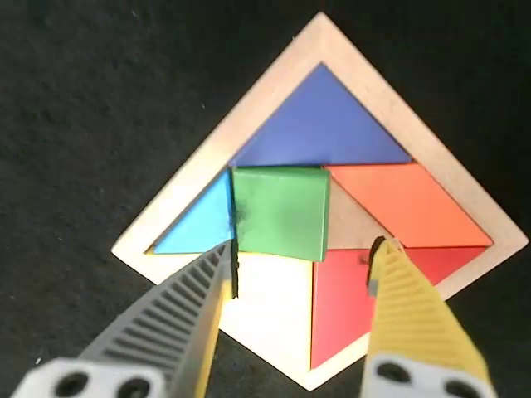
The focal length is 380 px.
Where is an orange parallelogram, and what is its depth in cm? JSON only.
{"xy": [406, 202], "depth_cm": 14.0}
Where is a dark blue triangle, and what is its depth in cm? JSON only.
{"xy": [324, 125], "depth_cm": 13.2}
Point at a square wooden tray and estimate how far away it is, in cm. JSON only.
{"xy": [378, 92], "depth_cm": 12.6}
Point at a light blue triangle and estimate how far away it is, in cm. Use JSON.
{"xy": [199, 225], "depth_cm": 15.2}
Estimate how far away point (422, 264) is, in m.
0.15
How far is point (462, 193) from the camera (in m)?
0.14
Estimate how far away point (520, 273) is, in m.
0.16
